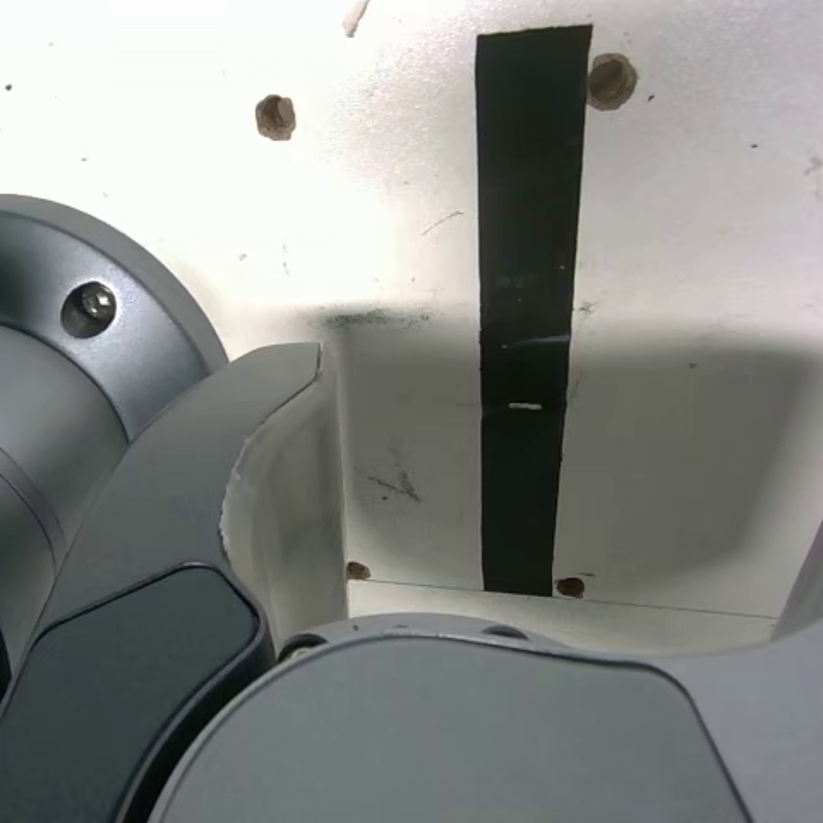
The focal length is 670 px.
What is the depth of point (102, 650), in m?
0.07
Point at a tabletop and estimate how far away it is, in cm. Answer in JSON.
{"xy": [129, 86], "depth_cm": 14.0}
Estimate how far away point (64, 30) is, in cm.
13.6
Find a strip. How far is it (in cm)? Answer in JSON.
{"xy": [532, 309], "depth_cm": 14.9}
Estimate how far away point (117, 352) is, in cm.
15.8
